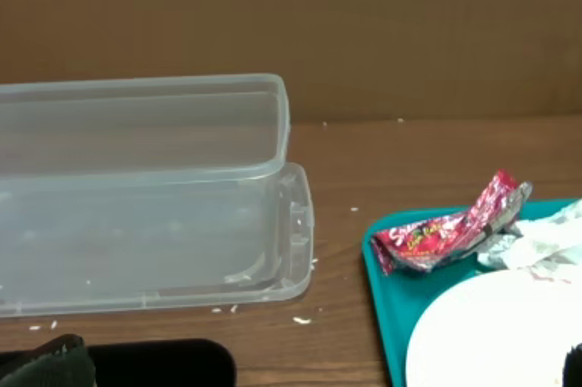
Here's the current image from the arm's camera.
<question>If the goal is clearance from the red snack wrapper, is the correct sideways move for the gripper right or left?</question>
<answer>left</answer>
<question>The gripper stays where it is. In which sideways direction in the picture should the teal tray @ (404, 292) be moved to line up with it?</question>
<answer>left</answer>
